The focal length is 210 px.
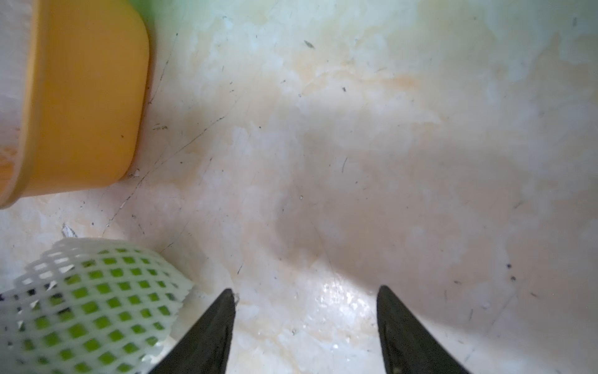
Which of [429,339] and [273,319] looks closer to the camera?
[429,339]

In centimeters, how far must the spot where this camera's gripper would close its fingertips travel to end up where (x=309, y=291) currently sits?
3.9

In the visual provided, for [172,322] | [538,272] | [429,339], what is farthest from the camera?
[172,322]

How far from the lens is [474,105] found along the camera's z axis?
10.1 cm

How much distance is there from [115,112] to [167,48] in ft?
0.197

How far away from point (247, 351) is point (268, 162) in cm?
12.6

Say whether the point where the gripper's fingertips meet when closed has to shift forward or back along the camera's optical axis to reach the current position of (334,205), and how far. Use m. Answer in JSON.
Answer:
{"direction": "forward", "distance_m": 0.030}

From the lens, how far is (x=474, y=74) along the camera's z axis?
10.1cm

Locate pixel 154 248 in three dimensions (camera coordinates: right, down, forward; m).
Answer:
(-0.123, 0.051, 0.175)

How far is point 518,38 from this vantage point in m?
0.095

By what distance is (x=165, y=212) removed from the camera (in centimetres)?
17.0

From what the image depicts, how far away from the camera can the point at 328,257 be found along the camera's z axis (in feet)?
0.417

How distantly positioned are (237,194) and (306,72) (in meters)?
0.087

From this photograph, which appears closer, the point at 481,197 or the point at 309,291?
the point at 481,197

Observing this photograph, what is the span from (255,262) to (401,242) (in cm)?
9.3

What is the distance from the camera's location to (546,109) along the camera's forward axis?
9.2cm

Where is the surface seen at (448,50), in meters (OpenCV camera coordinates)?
(0.073, -0.062, 0.104)

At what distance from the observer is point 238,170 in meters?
0.146

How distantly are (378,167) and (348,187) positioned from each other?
19 millimetres

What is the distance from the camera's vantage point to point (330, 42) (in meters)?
0.122

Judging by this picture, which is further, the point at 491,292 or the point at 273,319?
the point at 273,319

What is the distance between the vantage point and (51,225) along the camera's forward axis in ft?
0.740

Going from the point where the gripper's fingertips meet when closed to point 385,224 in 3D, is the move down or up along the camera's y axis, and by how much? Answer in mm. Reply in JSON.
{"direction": "up", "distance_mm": 30}

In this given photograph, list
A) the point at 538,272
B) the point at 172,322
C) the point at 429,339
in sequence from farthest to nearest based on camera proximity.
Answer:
the point at 172,322
the point at 538,272
the point at 429,339

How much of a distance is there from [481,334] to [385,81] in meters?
0.129

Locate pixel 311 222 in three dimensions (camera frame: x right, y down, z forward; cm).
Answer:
(0.6, 2.2, 13.0)

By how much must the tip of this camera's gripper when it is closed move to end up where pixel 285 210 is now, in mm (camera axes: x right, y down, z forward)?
(-10, -35, 40)
